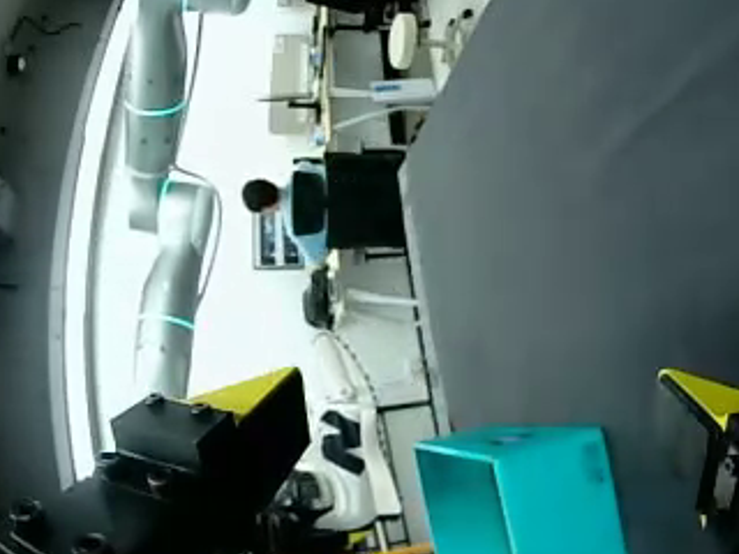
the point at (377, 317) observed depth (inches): 136.9
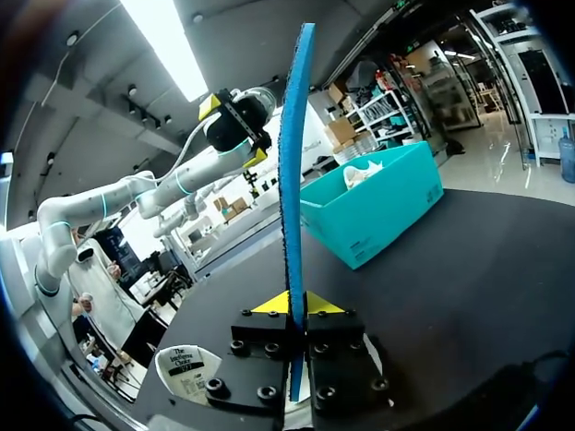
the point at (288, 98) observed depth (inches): 2.6
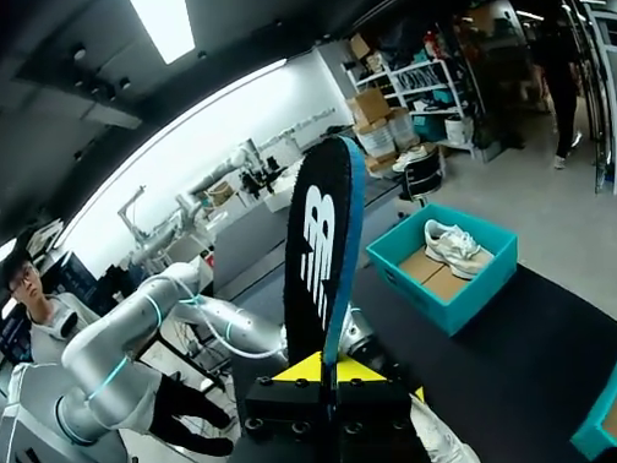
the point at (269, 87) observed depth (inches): 165.4
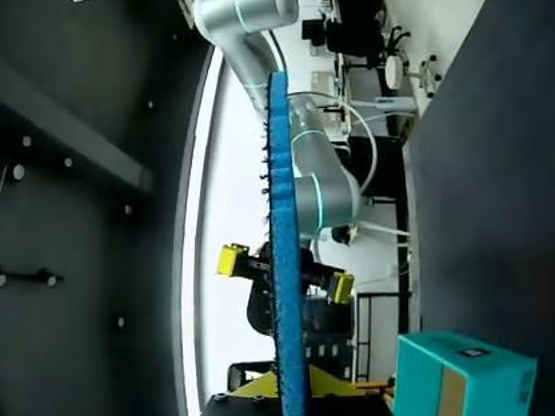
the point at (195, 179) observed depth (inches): 126.4
